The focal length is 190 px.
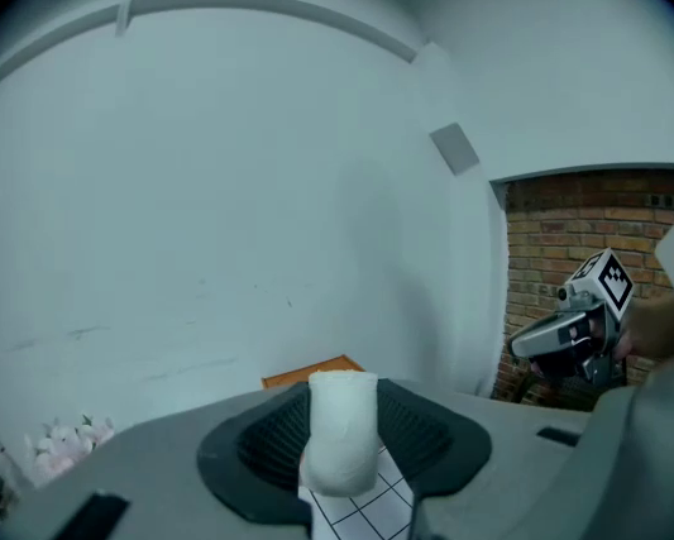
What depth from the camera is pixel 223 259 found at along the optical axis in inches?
16.20

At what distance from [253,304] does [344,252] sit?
0.288 m

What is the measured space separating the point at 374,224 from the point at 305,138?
33.0 cm

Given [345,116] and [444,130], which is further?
[444,130]

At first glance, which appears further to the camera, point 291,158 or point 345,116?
point 345,116

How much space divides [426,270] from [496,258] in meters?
0.386

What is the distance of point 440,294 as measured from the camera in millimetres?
780

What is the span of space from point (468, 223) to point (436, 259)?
262 millimetres

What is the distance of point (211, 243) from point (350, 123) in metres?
0.556

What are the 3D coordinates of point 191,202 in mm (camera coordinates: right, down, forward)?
(-332, -161, 373)

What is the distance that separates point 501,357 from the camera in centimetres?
81.1

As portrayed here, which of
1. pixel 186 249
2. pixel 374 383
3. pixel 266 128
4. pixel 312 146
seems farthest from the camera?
pixel 312 146

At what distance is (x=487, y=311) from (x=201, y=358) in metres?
1.097

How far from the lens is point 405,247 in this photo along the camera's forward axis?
0.669 m

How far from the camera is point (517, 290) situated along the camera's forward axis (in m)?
0.748

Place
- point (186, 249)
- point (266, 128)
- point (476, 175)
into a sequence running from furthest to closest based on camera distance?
point (476, 175) → point (266, 128) → point (186, 249)

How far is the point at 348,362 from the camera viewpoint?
49.6 cm

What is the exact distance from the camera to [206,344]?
39.0 cm

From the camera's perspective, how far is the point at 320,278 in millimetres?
524

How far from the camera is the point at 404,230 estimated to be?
664 mm

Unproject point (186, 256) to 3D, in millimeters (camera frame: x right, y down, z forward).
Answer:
(-341, -39, 373)

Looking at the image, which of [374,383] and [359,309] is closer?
[374,383]

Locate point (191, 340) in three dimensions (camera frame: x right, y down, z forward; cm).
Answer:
(-35.0, 16.2, 37.4)
